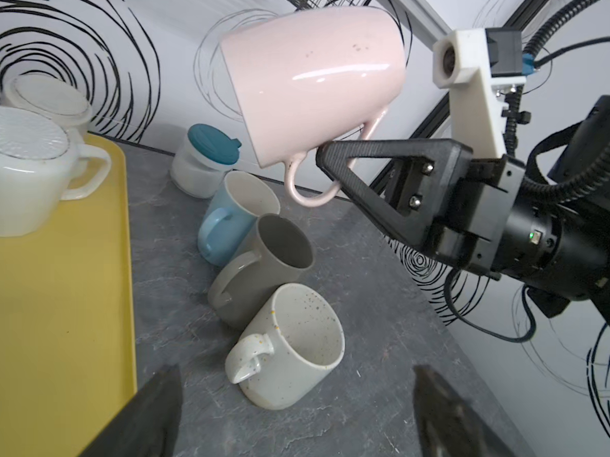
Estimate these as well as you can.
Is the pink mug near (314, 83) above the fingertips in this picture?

Yes.

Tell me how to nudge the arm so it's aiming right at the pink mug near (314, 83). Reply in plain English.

Pointing the fingers straight at the pink mug near (314, 83) calls for a shift of 12 mm to the right and 49 mm up.

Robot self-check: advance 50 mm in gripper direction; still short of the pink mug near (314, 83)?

Yes.

